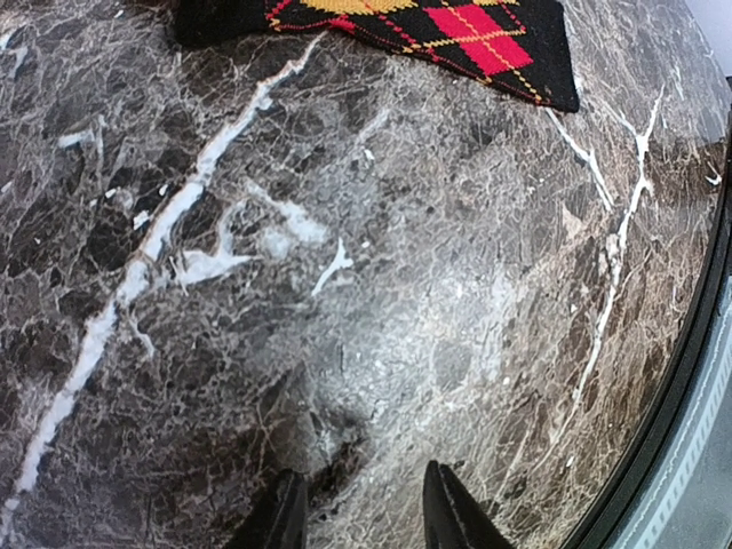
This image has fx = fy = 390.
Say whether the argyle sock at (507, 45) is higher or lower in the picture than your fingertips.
higher
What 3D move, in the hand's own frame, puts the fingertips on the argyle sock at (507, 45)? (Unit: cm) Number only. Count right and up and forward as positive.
(6.2, 12.1, 10.6)
